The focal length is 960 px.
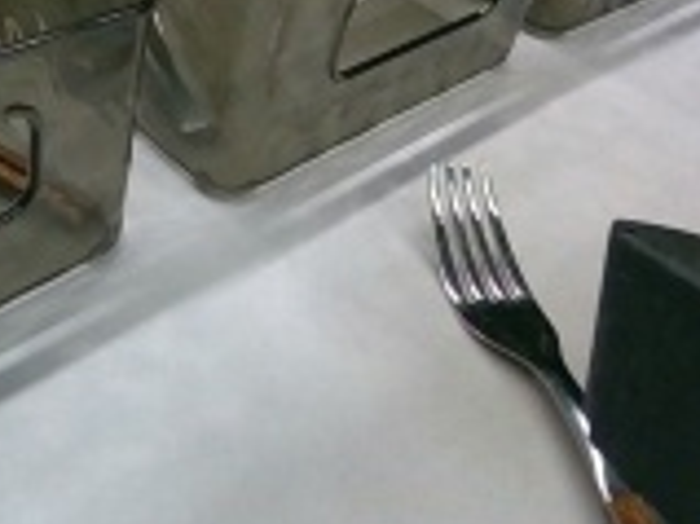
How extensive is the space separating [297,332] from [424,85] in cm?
11.5

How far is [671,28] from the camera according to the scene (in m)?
0.42

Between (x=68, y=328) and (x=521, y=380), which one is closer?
(x=68, y=328)

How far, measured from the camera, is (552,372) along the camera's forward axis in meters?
0.25

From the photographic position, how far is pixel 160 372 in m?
0.23

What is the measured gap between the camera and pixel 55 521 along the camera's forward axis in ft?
0.64

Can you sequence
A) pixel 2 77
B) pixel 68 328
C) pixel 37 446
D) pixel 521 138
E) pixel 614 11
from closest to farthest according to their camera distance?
pixel 2 77 < pixel 37 446 < pixel 68 328 < pixel 521 138 < pixel 614 11

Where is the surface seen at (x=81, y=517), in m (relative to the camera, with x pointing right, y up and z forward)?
(-0.056, -0.054, 0.196)

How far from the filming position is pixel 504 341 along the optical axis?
0.26 m

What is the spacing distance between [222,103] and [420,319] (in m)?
0.08

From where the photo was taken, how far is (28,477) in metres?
0.20

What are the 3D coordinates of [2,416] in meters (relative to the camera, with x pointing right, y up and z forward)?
(-0.078, -0.035, 0.207)

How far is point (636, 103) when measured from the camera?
0.37 metres

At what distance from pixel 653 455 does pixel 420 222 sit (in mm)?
193

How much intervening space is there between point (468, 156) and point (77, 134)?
151 millimetres

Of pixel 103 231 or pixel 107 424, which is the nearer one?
pixel 107 424

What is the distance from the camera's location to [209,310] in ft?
0.81

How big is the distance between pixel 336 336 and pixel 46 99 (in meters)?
0.10

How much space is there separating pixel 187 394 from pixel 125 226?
5.9 centimetres

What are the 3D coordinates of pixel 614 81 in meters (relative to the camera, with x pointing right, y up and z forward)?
(0.096, 0.068, 0.380)

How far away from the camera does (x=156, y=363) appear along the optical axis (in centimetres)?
22.9

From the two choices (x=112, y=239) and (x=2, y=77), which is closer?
(x=2, y=77)

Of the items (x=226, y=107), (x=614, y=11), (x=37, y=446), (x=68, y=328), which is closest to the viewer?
(x=37, y=446)
